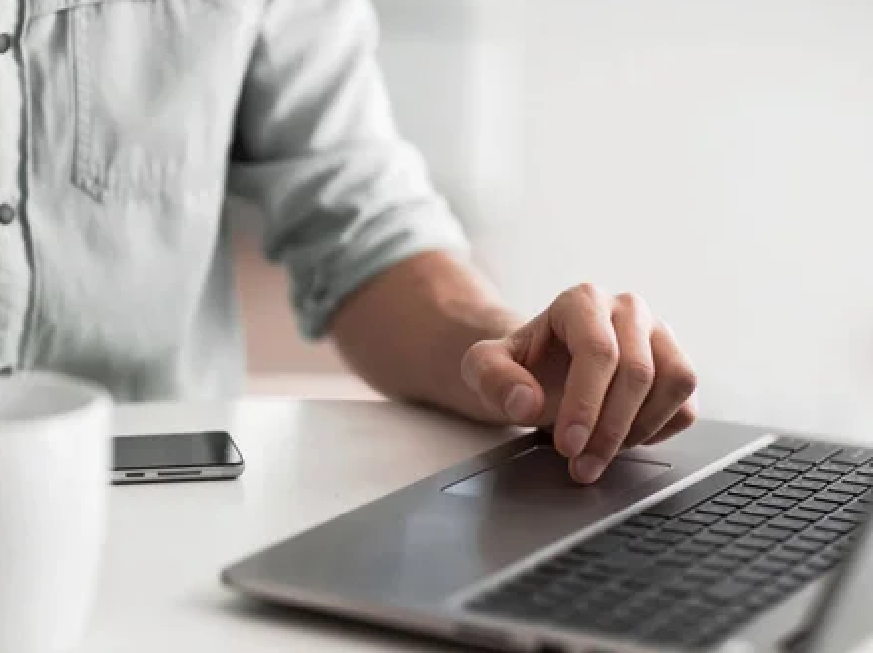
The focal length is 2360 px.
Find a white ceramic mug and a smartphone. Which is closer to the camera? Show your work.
White ceramic mug: at (0, 511), depth ~ 86.7 cm
Smartphone: at (175, 458), depth ~ 116.2 cm
Depths: 86.7 < 116.2
Closer: white ceramic mug
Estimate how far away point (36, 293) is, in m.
1.43
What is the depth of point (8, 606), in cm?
89.1
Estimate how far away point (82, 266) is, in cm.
145.0
